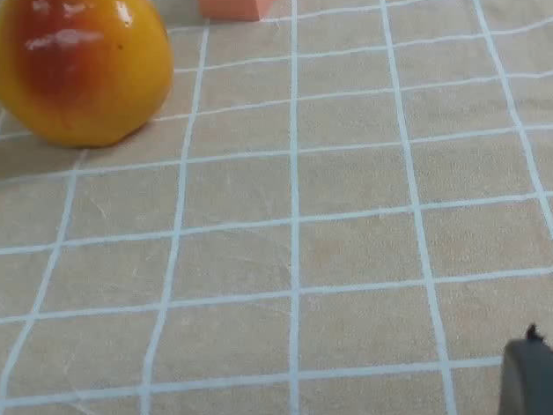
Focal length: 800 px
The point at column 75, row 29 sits 0.32 meters from the camera.
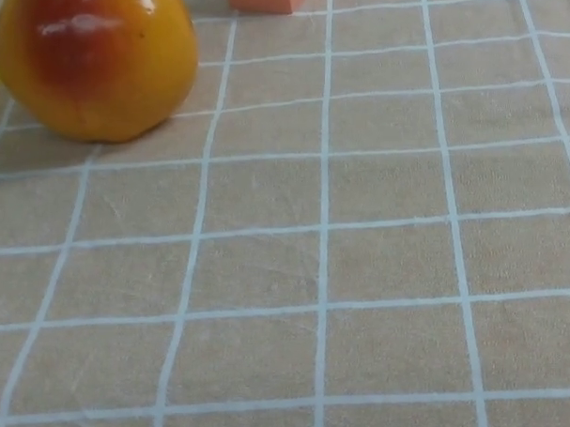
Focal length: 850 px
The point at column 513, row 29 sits 0.39 meters from the camera.
